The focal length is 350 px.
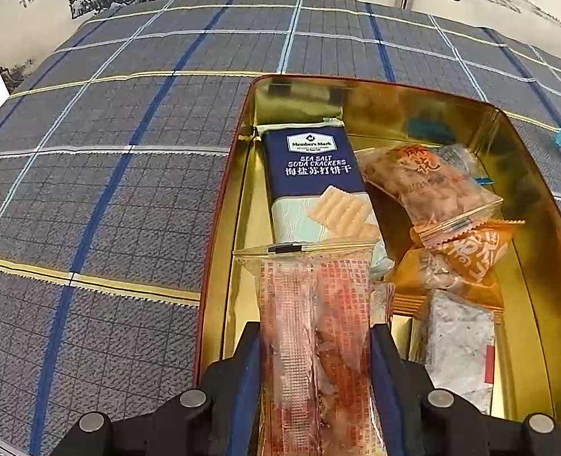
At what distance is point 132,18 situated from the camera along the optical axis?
42.7 cm

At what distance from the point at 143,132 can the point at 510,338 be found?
290 millimetres

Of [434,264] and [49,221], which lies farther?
[49,221]

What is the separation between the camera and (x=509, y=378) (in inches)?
5.60

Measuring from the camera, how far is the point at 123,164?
0.764 ft

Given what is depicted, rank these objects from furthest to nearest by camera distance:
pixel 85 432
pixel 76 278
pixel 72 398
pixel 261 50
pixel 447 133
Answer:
1. pixel 261 50
2. pixel 447 133
3. pixel 76 278
4. pixel 72 398
5. pixel 85 432

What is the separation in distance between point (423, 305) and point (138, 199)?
18.0cm

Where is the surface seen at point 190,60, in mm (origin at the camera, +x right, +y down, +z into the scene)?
(-97, -173, 323)

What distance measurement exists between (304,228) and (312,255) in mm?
55

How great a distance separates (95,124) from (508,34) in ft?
2.502

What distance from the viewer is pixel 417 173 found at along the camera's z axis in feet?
0.581

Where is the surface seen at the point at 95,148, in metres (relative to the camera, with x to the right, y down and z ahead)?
(-0.150, -0.064, 0.245)

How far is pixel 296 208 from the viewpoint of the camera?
183mm

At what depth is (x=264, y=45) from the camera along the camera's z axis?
0.341 m

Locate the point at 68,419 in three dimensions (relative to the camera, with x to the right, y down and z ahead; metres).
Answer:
(-0.111, 0.093, 0.132)

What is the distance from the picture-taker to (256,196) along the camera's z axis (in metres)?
0.210

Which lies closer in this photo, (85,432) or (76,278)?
(85,432)

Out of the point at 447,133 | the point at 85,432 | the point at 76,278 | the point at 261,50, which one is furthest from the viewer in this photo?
the point at 261,50

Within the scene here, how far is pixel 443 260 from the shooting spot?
0.159 m

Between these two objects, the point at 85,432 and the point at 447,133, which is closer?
the point at 85,432

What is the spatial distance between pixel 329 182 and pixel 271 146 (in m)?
0.044

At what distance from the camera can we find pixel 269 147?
21.0 cm

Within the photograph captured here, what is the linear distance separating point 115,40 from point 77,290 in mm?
370
